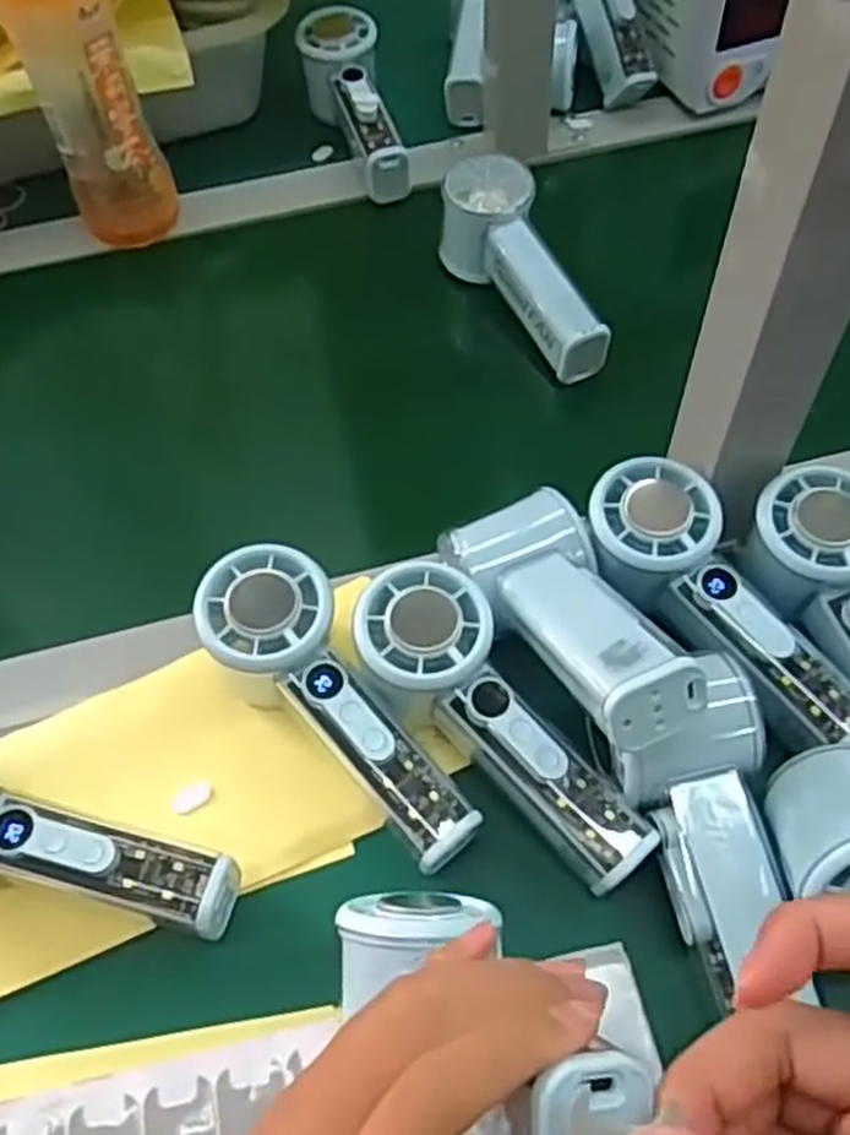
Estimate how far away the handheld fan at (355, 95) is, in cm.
65.0
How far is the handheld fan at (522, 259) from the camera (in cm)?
55.2
